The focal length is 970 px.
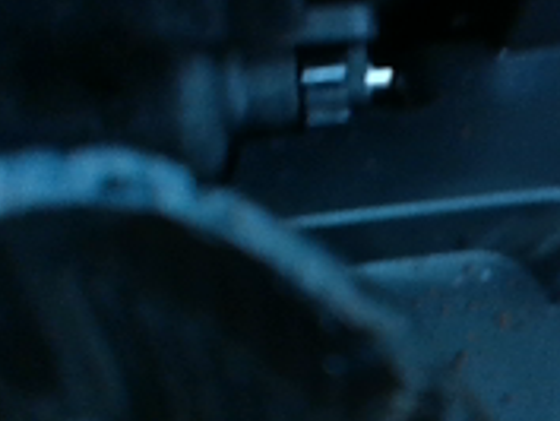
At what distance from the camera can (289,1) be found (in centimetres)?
6.9

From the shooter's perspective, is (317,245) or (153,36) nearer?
(153,36)

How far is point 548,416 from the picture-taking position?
9.5cm

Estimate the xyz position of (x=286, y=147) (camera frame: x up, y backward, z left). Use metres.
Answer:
(0.006, -0.097, -0.001)

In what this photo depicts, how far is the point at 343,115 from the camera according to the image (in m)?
0.099

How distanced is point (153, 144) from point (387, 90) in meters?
0.026

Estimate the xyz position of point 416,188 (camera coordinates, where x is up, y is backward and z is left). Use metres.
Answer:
(0.002, -0.096, -0.014)

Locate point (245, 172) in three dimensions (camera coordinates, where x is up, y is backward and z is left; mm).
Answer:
(4, -95, 3)

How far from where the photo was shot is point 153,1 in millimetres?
68

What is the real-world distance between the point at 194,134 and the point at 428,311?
3.0 centimetres

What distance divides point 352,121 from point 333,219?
11 millimetres

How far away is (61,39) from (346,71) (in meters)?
0.039

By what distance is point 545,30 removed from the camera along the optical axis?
101mm

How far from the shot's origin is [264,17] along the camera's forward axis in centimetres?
6.9

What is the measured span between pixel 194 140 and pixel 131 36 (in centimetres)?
2.6

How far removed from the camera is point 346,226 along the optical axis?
9.5cm

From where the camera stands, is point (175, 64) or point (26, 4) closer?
point (26, 4)

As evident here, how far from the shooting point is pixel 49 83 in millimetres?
90

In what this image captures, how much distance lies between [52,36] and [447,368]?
51mm

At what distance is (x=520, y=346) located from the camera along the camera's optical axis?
99 mm
